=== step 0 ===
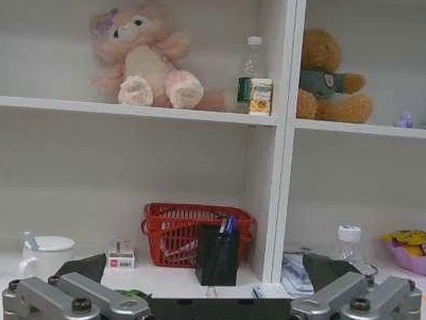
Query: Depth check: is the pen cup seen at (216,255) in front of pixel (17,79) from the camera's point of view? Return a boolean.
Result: True
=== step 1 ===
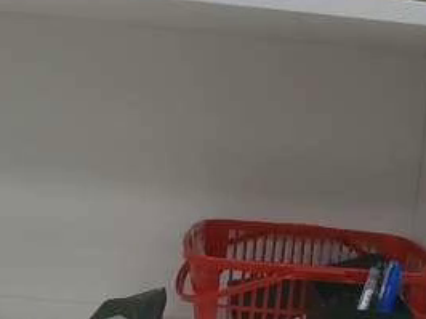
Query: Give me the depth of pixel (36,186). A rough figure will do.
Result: Approximately 75 centimeters.
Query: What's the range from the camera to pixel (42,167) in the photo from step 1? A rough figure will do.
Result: It's roughly 75 centimeters from the lens.
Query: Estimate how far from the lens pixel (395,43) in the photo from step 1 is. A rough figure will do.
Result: About 62 centimeters.
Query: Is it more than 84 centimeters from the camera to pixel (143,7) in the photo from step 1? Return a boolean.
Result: False
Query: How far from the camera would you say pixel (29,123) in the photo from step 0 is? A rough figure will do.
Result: Pixel (29,123) in the photo from step 0 sits about 100 centimeters away.
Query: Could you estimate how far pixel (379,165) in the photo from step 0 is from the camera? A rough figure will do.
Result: That's 116 centimeters.
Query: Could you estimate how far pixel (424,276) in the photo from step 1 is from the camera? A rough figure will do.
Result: It's roughly 55 centimeters from the lens.
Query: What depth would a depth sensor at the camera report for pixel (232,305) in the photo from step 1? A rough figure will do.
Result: Depth: 57 centimeters.
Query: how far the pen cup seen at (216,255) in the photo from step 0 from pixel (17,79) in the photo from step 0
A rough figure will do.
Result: 64 centimeters
